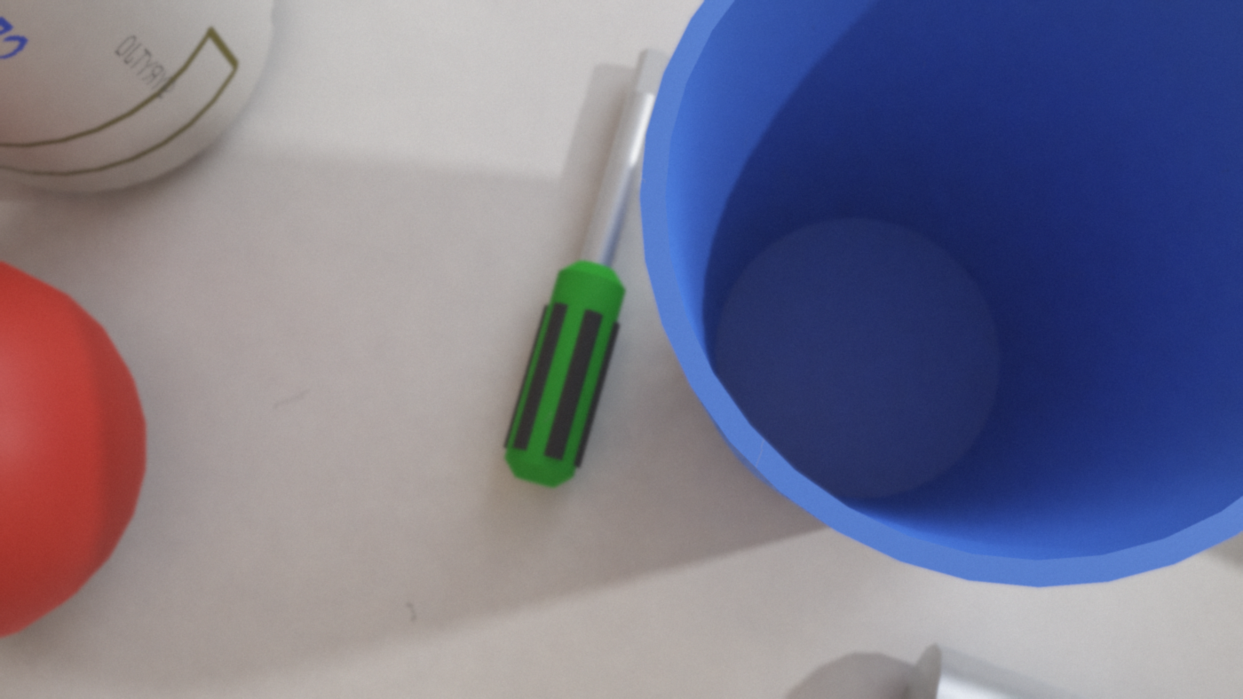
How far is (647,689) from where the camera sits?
249mm

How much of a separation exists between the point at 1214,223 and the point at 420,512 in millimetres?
152

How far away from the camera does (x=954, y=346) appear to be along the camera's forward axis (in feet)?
0.843

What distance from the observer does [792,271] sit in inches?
10.22

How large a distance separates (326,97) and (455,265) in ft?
0.150

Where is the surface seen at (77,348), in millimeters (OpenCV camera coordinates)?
(-91, 0, 217)

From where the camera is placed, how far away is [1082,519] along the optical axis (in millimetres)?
169

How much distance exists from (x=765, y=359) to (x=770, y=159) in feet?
0.171

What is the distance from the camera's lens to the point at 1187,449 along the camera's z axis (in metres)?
0.170

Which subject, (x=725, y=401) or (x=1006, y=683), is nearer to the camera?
(x=725, y=401)

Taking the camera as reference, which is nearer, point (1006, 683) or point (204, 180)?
point (1006, 683)

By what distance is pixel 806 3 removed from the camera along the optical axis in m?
0.174

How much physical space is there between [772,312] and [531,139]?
0.203 ft

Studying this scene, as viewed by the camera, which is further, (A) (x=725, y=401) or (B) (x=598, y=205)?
(B) (x=598, y=205)

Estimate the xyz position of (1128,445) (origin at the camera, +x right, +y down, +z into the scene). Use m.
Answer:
(0.074, 0.014, 0.187)

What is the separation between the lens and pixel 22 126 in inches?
8.82

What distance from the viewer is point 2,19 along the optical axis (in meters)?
0.191

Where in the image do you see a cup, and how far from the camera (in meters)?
[964, 270], 0.260 meters
